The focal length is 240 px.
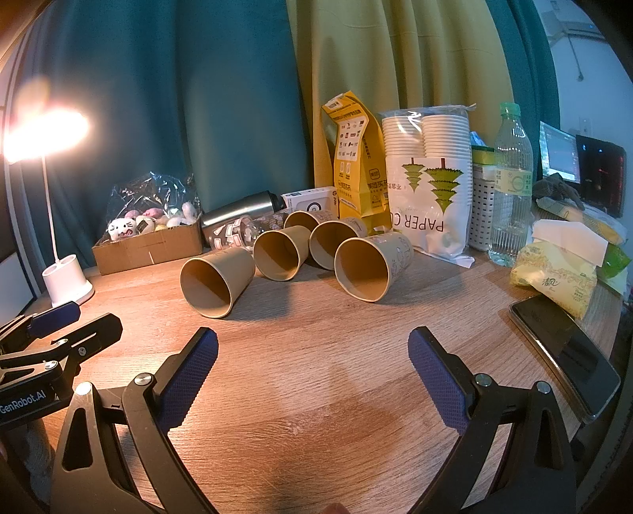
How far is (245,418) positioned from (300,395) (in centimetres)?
4.6

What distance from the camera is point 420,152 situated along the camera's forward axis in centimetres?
30.5

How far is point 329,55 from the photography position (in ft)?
1.215

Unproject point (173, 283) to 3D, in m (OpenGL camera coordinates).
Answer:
(-0.224, -0.038, -0.345)

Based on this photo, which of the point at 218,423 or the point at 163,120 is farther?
the point at 163,120

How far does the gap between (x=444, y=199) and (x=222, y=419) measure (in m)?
0.353

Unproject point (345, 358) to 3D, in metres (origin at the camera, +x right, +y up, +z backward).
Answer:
(0.028, -0.084, -0.196)

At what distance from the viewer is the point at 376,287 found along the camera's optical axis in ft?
0.911

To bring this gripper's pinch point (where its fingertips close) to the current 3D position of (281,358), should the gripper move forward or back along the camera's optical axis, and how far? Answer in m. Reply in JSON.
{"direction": "forward", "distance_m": 0.073}

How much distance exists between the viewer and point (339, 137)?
0.464m

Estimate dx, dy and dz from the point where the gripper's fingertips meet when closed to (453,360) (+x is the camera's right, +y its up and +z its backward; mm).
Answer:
(53, -3, 52)

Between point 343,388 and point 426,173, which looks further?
point 426,173

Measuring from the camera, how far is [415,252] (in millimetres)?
358

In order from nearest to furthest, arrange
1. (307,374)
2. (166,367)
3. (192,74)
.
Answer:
(166,367)
(307,374)
(192,74)

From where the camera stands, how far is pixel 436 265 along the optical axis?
1.034 feet

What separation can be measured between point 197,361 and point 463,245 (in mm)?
352

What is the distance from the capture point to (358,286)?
11.25 inches

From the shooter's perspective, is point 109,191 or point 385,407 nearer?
point 385,407

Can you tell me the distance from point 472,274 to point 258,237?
0.958 feet

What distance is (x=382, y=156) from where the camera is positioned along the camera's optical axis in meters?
0.384

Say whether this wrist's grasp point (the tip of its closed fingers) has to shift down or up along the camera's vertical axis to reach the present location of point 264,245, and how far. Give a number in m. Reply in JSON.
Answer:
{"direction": "up", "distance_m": 0.057}

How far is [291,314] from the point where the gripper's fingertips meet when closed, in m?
0.135

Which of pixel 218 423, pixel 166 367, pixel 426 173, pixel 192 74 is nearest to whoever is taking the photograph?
pixel 166 367

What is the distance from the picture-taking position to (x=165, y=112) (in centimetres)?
40.2

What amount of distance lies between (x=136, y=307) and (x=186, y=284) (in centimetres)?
11.4

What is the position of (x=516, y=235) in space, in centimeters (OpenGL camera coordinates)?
(29.8, 3.6, -26.4)

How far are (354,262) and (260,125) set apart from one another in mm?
358
